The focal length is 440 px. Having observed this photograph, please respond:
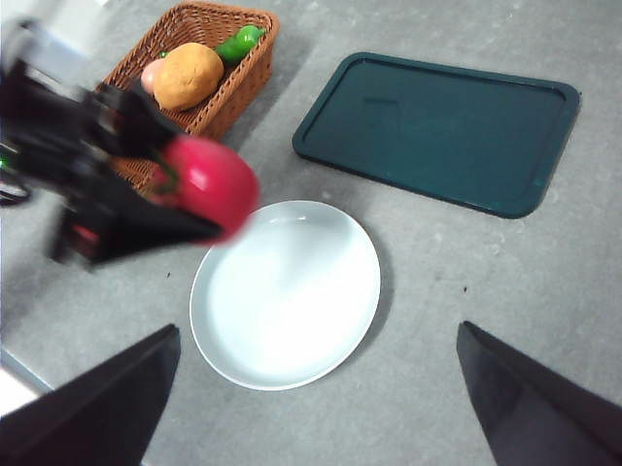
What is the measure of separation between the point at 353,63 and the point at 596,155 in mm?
286

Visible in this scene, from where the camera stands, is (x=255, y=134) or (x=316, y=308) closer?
(x=316, y=308)

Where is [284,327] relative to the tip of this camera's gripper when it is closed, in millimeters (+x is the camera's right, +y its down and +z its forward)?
(-32, 58, 276)

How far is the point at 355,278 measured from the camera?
40.1 centimetres

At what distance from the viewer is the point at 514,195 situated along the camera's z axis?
15.69 inches

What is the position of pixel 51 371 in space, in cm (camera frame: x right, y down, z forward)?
(-27.3, 14.3, 45.0)

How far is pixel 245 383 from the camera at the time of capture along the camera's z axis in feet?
1.216

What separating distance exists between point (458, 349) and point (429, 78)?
436mm

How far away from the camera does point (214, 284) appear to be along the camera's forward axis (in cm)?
43.9

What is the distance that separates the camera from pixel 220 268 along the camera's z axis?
446mm

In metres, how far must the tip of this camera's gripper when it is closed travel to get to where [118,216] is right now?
0.182

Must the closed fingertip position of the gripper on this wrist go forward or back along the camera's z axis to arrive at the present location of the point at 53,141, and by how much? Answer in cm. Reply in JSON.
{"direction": "forward", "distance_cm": 13.7}

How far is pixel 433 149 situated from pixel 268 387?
28.0 cm

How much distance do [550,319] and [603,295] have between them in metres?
0.045

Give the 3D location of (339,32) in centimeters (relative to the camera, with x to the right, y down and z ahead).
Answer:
(2.8, -26.5, 58.3)

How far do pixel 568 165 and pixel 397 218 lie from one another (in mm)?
161

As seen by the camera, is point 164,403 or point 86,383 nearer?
point 86,383

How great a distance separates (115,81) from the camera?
1.868 feet

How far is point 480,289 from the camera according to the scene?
37.2 centimetres

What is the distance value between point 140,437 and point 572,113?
1.498 ft

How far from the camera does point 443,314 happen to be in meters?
0.371

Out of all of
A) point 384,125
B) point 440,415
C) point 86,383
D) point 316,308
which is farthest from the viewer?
point 384,125

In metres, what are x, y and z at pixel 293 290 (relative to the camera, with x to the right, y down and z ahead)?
(-0.023, 0.056, 0.414)

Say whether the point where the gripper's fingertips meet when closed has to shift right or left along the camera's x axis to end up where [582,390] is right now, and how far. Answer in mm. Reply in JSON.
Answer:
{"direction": "right", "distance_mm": 49}

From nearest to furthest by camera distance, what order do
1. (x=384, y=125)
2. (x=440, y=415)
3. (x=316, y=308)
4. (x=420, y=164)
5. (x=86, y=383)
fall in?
(x=86, y=383), (x=440, y=415), (x=316, y=308), (x=420, y=164), (x=384, y=125)

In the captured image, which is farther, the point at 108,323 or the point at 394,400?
the point at 108,323

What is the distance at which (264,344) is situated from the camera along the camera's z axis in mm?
397
